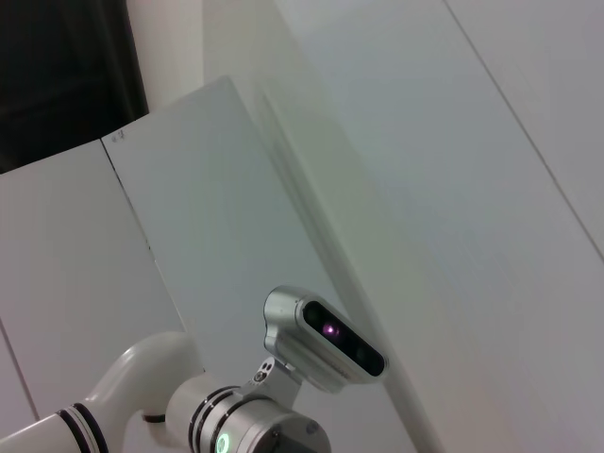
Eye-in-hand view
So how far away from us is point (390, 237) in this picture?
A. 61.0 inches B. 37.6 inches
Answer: B
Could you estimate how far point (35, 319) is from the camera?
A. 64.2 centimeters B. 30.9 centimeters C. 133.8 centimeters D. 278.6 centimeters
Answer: C
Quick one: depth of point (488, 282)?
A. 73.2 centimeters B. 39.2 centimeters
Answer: A
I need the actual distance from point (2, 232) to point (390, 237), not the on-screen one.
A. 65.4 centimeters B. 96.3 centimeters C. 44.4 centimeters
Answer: B
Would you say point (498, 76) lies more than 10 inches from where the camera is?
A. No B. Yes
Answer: B
